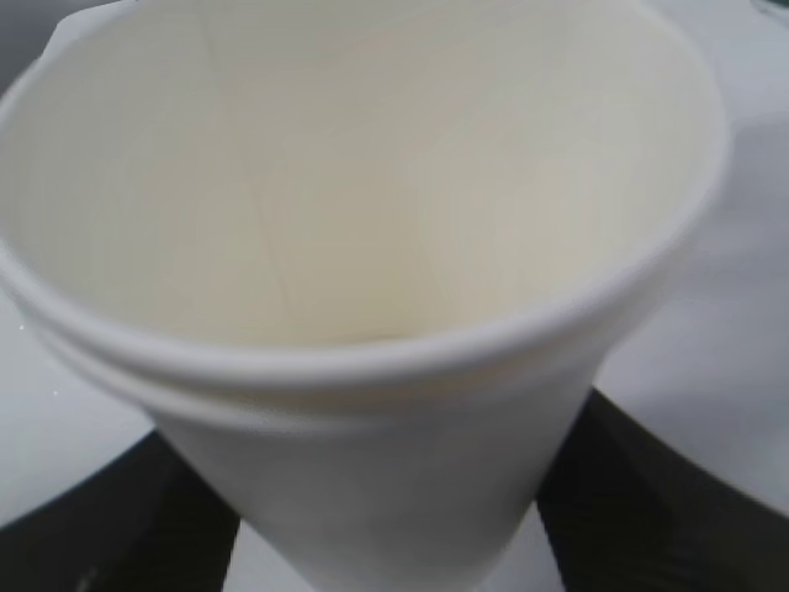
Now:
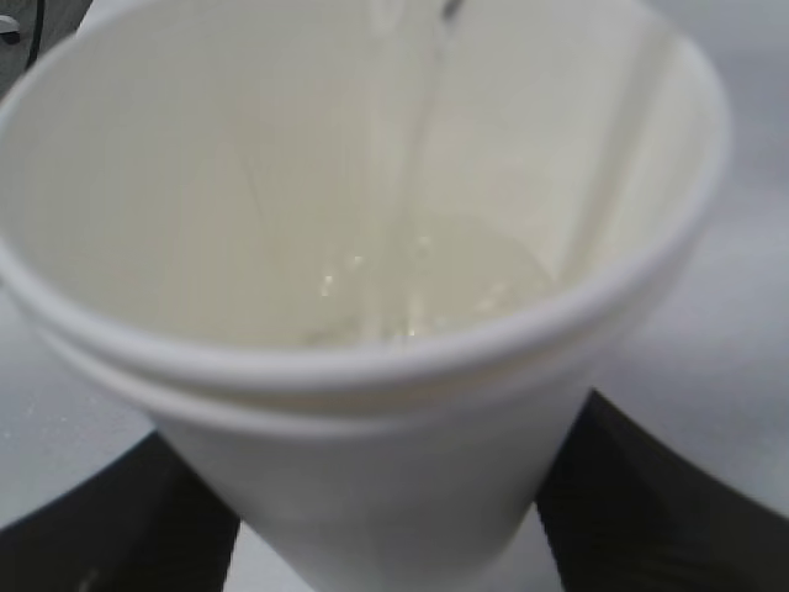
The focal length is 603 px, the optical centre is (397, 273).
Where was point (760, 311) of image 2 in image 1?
[629, 369]
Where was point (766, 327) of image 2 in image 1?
[637, 382]
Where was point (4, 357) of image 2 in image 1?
out of view
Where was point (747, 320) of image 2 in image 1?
[620, 378]
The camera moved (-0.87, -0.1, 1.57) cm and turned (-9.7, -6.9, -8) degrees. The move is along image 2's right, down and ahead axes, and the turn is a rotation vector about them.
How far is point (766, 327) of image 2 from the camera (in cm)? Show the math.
In image 1: (637, 382)
Lens distortion: small
Without the rotation = (637, 382) rotated by (9.7, 6.9, 8) degrees = (708, 321)
Disparity in x = 708 − 766 = -58 px
Pixels from centre = 708 − 397 = 311 px
Depth = (focal length × move right − pixels from centre × move ahead) ÷ disparity = (603 × (-0.87) − 311 × 1.57) ÷ (-58) = (-524.61 − 488.27) ÷ (-58) = -1012.88 ÷ (-58) = 17.5 cm
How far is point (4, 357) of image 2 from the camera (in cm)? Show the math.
In image 1: out of view, so can't triangulate
Depth ≈ 21.5 cm
